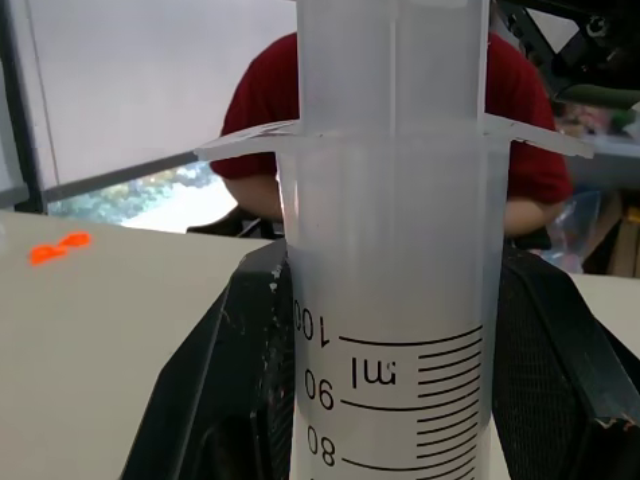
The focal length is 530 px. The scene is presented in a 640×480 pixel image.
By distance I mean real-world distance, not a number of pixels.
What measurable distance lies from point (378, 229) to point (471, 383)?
1.17 inches

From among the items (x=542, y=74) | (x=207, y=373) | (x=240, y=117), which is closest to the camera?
(x=207, y=373)

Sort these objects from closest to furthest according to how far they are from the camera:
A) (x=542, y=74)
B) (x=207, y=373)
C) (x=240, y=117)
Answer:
(x=207, y=373)
(x=542, y=74)
(x=240, y=117)

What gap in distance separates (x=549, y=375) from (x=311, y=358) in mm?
36

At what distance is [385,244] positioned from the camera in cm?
7.5

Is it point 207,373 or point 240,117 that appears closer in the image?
point 207,373

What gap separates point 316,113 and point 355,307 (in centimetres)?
3.0

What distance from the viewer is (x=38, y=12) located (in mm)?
867

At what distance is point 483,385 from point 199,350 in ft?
0.148

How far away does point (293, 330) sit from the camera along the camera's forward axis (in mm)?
87

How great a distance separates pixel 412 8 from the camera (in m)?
0.070

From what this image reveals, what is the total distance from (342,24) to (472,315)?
4.7 cm

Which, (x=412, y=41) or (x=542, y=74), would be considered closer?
(x=412, y=41)

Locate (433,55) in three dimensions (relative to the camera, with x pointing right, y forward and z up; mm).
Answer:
(16, 72, 26)

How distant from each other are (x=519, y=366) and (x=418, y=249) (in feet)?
0.075

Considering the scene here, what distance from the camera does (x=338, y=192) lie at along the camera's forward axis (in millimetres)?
76

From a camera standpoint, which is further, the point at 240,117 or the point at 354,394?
the point at 240,117

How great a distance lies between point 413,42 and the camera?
71mm

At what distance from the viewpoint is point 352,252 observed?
0.077 meters

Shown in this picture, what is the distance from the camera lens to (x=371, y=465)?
84 mm

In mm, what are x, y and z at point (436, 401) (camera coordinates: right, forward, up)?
(18, 81, -25)

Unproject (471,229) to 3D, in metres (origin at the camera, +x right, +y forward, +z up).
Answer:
(0.022, 0.076, 0.002)

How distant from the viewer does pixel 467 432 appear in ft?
0.279
